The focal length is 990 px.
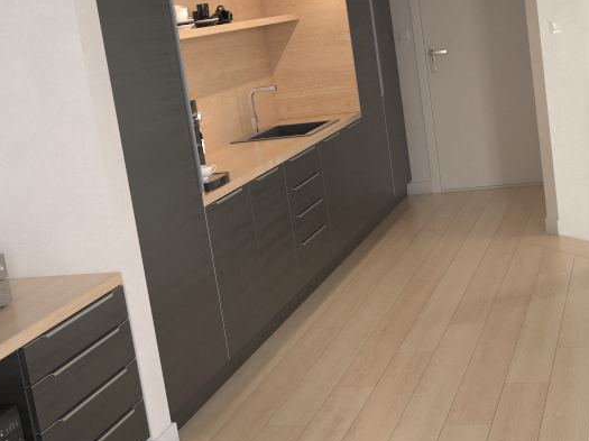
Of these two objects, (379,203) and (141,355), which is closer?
(141,355)

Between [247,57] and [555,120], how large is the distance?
2.00m

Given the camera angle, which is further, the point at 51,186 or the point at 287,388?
the point at 287,388

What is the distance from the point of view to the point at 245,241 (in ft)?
15.4

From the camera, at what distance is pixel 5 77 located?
3.59 m

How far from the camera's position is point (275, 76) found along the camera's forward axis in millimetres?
6815

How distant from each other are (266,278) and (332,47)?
7.47 ft

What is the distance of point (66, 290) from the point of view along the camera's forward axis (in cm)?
349

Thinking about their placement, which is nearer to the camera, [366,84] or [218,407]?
[218,407]

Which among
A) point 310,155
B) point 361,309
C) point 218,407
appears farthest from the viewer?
point 310,155

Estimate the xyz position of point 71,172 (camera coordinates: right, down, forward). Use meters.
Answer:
(-0.79, -0.17, 3.60)

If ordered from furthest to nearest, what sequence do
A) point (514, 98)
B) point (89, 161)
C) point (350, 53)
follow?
1. point (514, 98)
2. point (350, 53)
3. point (89, 161)

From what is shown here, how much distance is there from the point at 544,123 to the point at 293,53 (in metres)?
1.80

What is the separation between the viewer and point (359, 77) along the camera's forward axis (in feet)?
22.0

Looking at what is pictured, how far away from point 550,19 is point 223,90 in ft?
6.60

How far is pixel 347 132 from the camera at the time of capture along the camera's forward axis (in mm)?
6353

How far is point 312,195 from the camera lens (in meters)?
5.64

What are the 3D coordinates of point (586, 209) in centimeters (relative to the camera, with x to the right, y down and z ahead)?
(183, -7, 614)

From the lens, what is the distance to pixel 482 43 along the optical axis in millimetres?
7501

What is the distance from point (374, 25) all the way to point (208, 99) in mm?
1833

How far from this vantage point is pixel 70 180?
3.61 metres

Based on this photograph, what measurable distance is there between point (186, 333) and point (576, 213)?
3025mm

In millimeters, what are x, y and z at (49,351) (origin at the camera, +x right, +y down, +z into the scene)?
(-764, 409, 3197)
